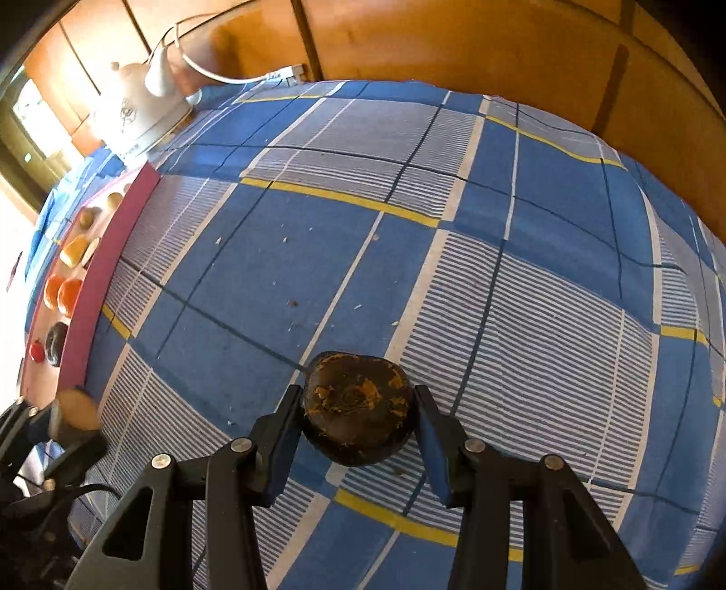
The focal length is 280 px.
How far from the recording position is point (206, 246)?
7.17 inches

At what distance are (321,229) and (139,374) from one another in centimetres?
16.2

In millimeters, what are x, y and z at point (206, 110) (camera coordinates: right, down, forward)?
(-251, -344, 317)

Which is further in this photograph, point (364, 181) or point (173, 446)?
point (364, 181)

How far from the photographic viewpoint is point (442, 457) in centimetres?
7.4

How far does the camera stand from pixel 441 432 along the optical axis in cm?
8.5

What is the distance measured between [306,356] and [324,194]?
0.11 metres

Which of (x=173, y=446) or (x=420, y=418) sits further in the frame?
(x=173, y=446)

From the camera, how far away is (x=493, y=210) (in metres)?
0.16

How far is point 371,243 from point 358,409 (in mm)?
99

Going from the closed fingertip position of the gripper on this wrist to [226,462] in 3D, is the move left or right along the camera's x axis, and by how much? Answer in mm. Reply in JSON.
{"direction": "left", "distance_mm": 39}

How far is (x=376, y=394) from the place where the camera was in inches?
4.10

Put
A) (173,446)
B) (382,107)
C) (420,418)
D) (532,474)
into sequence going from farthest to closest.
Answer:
1. (382,107)
2. (173,446)
3. (420,418)
4. (532,474)

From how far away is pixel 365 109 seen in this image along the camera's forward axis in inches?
8.81

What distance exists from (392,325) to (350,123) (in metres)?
0.20

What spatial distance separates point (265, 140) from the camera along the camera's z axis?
22.6 centimetres

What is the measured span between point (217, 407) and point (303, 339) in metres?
0.06

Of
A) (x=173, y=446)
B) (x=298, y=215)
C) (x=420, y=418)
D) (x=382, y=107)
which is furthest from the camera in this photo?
(x=382, y=107)

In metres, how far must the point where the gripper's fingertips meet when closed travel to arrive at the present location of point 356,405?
0.03

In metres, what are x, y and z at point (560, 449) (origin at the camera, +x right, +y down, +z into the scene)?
(0.103, 0.067, 0.102)

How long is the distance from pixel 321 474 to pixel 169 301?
0.15m

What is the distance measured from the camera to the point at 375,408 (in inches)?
3.98

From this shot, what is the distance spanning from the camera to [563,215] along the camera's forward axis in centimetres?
14.9

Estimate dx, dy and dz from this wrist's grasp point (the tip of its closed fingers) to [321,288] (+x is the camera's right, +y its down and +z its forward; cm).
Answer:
(-2.1, -5.2, 2.5)

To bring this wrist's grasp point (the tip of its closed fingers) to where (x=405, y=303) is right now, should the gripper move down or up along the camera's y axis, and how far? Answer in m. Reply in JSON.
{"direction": "up", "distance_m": 0.043}

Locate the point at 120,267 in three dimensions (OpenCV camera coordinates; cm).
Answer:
(-22.6, -4.7, 19.2)

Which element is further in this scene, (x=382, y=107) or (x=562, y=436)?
(x=382, y=107)
